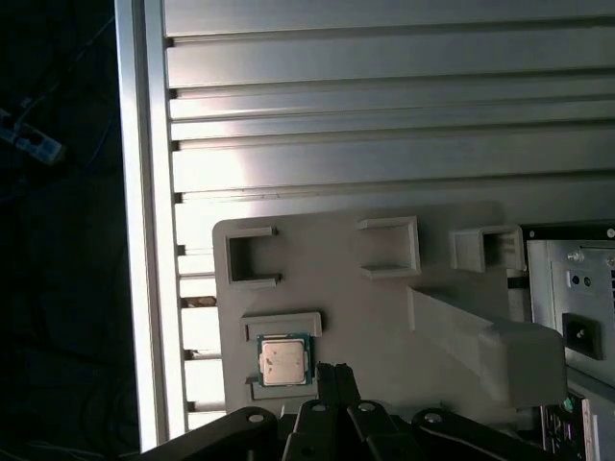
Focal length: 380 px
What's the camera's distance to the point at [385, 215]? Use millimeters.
286
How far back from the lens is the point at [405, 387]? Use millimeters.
284
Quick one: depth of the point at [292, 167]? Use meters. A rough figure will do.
0.29
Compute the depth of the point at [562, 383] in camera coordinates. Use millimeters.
144
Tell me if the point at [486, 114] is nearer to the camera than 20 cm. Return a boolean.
False
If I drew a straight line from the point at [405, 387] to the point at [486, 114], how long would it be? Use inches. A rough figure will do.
9
